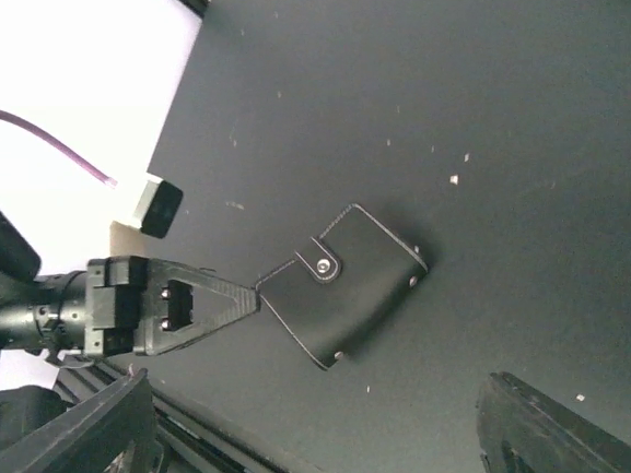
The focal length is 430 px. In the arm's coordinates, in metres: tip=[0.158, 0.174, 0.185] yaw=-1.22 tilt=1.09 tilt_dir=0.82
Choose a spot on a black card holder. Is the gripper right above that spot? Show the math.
Black card holder: pixel (355, 270)
Going straight down, the gripper lands at: (554, 430)
Offset right in the image ≈ -0.095 m
Offset up in the image ≈ 0.106 m
Image right, in the arm's axes = (cos(yaw), sin(yaw)) = (cos(-1.22), sin(-1.22)) = (0.344, -0.939)
Image up, in the arm's axes = (-sin(yaw), cos(yaw)) = (0.939, 0.344)
Move = offset right × image right + offset up × image up = -0.095 × (0.344, -0.939) + 0.106 × (0.939, 0.344) = (0.067, 0.126) m
Goal = tip + move = (0.158, 0.174) + (0.067, 0.126) = (0.225, 0.300) m
Length of the move = √(0.067² + 0.126²) = 0.143 m
Lined up (within 0.02 m)? 0.143 ≥ 0.02, so no
